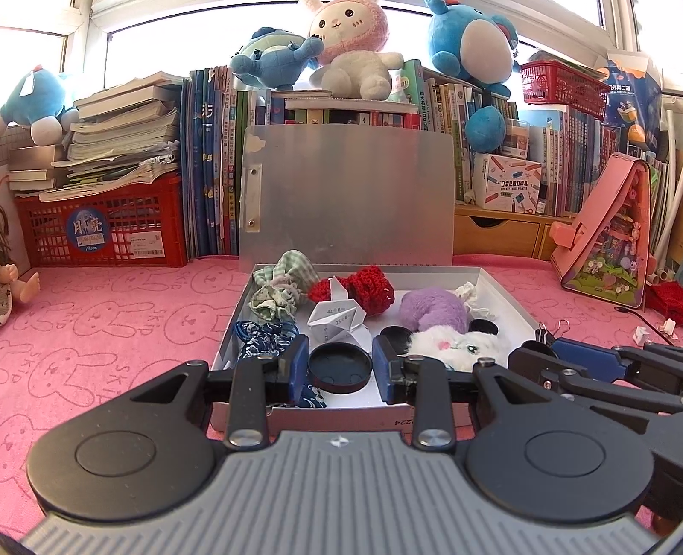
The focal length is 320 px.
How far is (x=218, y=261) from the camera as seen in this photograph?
0.45 meters

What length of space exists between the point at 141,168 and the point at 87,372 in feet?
0.76

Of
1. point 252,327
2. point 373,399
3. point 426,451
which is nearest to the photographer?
point 426,451

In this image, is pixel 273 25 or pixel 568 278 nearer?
pixel 568 278

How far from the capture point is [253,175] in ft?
1.40

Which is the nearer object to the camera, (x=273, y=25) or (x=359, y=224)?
(x=359, y=224)

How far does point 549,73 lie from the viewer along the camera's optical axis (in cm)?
43.6

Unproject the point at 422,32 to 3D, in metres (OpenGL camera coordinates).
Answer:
(0.169, 0.494, -0.518)

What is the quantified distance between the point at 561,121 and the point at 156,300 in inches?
28.40

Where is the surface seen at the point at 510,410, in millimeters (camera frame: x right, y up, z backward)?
(41, -35, -65)

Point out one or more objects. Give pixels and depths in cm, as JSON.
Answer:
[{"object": "green checked cloth", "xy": [278, 290], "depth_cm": 29.7}, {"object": "black round lid", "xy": [340, 369], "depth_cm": 15.0}, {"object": "shallow white box", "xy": [342, 412], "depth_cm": 18.6}, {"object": "purple plush", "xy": [436, 308], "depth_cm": 30.8}, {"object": "white plush", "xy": [453, 346], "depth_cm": 23.7}]

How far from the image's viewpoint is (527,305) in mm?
380

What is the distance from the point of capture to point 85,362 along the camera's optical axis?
0.23 m

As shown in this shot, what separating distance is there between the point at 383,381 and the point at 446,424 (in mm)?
46

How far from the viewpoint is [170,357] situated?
257 millimetres

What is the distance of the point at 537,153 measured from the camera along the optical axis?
47.7 centimetres

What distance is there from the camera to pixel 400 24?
518 millimetres

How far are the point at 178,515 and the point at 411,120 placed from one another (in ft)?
1.60
